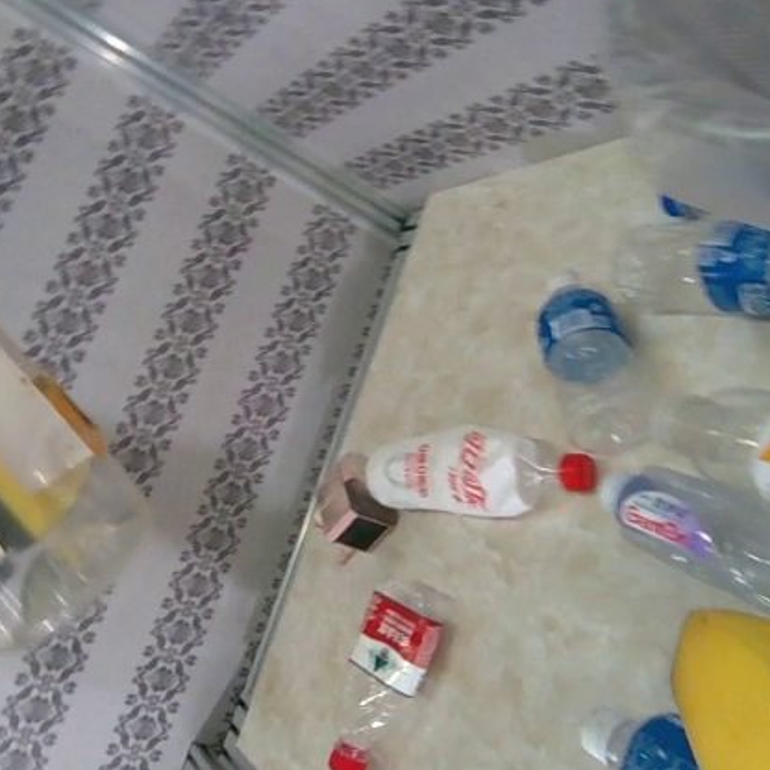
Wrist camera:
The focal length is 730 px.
- Tell me the gap between the fingertips and the white cap seen at (600, 726).
- 0.428 m from the fingertips.
